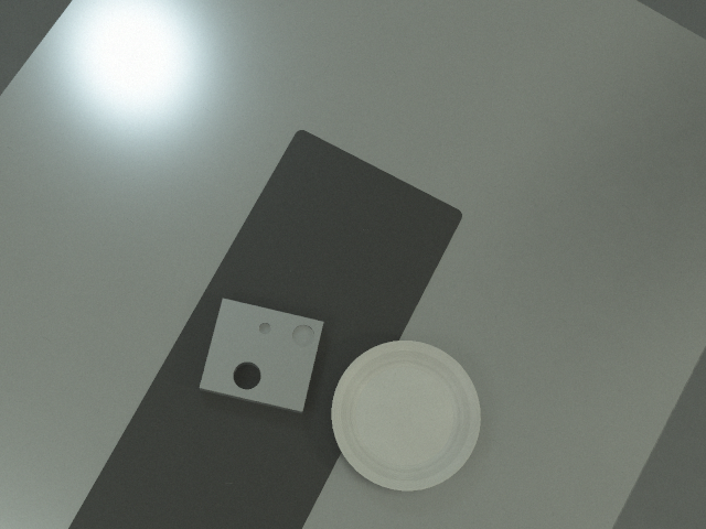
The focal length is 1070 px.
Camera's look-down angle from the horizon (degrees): 75
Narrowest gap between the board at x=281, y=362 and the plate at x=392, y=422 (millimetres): 28
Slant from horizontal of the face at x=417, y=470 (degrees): 29
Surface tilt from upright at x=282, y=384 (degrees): 90
